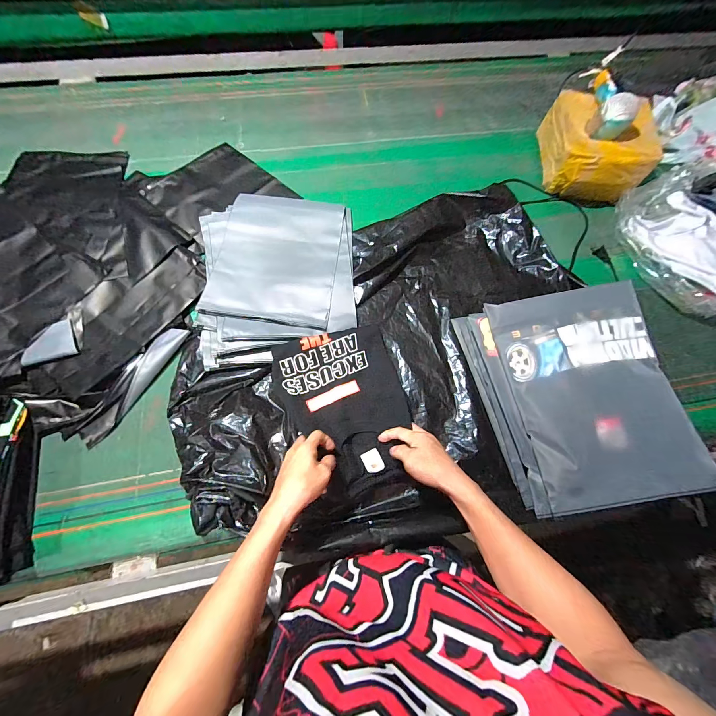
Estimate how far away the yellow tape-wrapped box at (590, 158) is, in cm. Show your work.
Edge pixels: (538, 146), (661, 146)
Real span ≈ 30.3 cm
Span in the image = 661 − 538 = 123 px
Focal length ≈ 320 px
Distance from the camera = focal length × real span / span in the image = 320 × 30.3 / 123 = 78.8 cm
